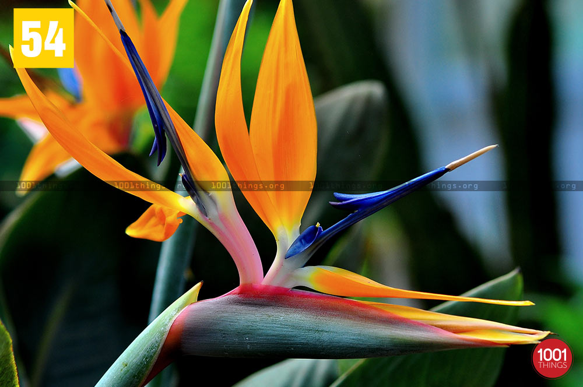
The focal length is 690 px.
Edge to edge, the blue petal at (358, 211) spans 1.3 cm.
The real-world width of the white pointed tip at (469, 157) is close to 0.3 cm.
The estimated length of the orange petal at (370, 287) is 10.3 cm.
